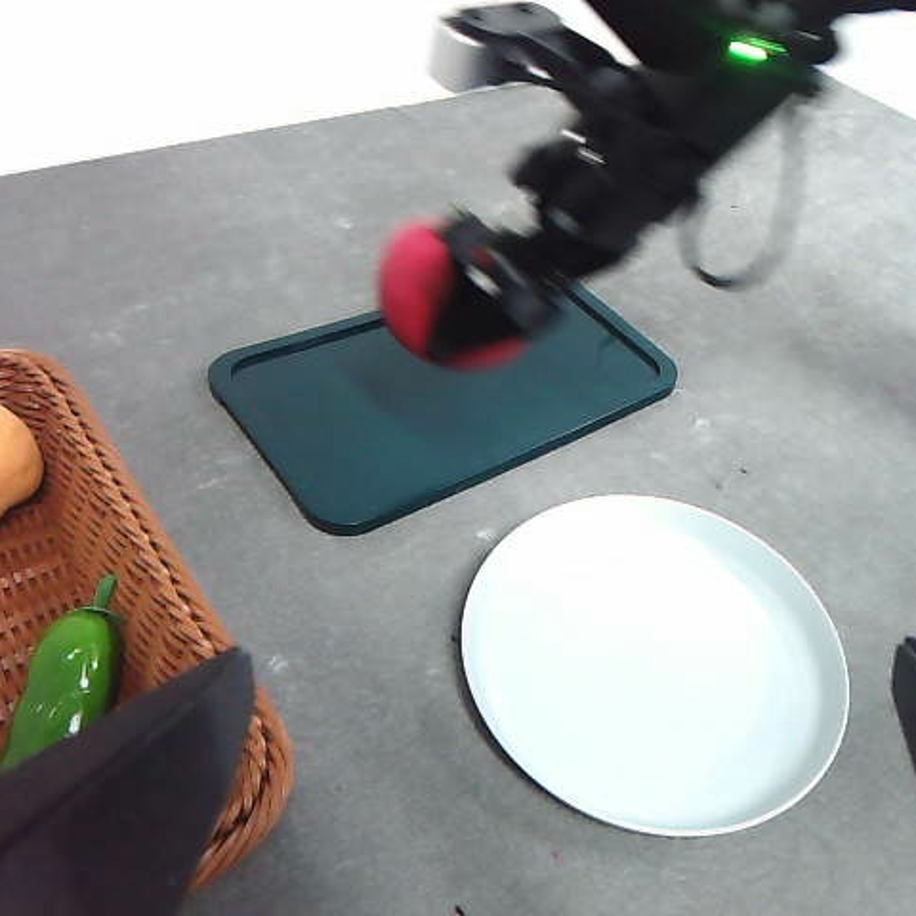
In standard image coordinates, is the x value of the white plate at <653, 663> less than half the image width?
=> no
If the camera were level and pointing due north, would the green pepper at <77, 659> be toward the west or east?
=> west
